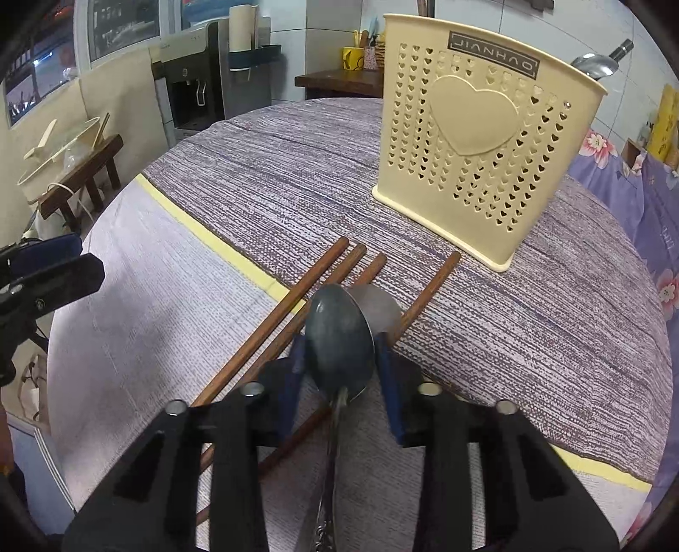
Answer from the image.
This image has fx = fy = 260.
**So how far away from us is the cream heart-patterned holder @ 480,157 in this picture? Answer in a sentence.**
The cream heart-patterned holder @ 480,157 sits 5.3 inches from the camera.

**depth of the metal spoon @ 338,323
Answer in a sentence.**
The depth at the metal spoon @ 338,323 is 4.3 inches.

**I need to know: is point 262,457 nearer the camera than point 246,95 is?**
Yes.

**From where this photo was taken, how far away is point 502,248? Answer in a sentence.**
The distance between the lens and point 502,248 is 6.4 inches.

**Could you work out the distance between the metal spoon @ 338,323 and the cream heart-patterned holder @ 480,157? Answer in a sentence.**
The distance separating the metal spoon @ 338,323 and the cream heart-patterned holder @ 480,157 is roughly 5.2 inches.

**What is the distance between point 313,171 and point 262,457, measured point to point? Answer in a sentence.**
distance from point 313,171 to point 262,457 is roughly 9.4 inches

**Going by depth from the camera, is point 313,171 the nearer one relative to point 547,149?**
No.

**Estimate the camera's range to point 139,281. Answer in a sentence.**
From the viewpoint of this photo, point 139,281 is 6.1 inches away.

